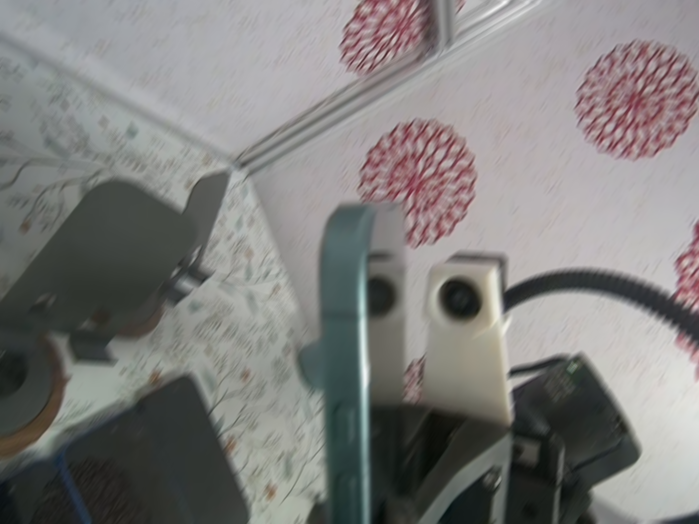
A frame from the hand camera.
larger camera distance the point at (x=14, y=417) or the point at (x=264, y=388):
point at (x=264, y=388)
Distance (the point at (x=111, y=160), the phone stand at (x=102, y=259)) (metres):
0.263
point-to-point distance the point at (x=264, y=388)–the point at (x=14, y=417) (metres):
0.294
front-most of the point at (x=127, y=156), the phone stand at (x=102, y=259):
phone stand at (x=102, y=259)
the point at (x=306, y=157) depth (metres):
0.792
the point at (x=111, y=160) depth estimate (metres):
0.435
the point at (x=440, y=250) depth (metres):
0.722
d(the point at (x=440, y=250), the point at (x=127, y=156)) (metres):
0.490
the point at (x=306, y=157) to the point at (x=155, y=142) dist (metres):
0.314
